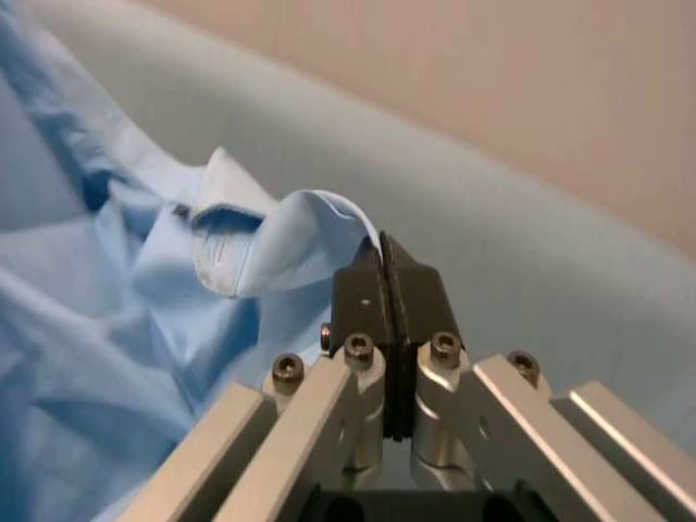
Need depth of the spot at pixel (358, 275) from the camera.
approximately 0.121 m
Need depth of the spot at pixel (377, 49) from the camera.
approximately 0.479 m
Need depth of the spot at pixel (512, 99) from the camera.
approximately 0.427 m
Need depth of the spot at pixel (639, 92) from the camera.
approximately 0.375 m
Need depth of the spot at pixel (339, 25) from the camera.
approximately 0.493 m
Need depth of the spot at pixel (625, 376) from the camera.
approximately 0.343 m
